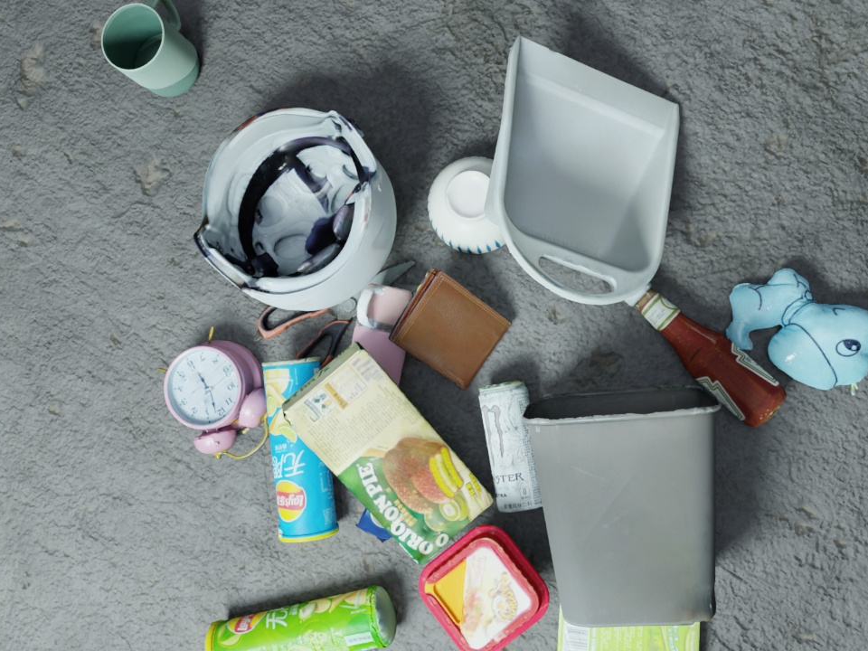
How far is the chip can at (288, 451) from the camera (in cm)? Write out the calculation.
Edges: (289, 360), (309, 541)
Actual size across the line of sight ≈ 21.6 cm
Size in the image = √((309 - 289)² + (541 - 360)²) = 182 px
Focal length ≈ 830 px
Depth = focal length · actual size / size in the image = 830 · 21.6 / 182 = 98.5 cm
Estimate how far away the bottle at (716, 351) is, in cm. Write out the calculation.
Edges: (642, 296), (774, 415)
Actual size across the line of sight ≈ 20.1 cm
Size in the image = √((774 - 642)² + (415 - 296)²) = 178 px
Depth = focal length · actual size / size in the image = 830 · 20.1 / 178 = 93.7 cm
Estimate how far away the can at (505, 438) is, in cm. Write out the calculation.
Edges: (501, 382), (520, 511)
Actual size across the line of sight ≈ 15.1 cm
Size in the image = √((520 - 501)² + (511 - 382)²) = 130 px
Depth = focal length · actual size / size in the image = 830 · 15.1 / 130 = 96.4 cm
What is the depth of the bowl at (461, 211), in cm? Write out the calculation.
Edges: (469, 156), (469, 253)
Actual size across the line of sight ≈ 11.5 cm
Size in the image = 253 - 156 = 97 px
Depth = focal length · actual size / size in the image = 830 · 11.5 / 97 = 98.4 cm
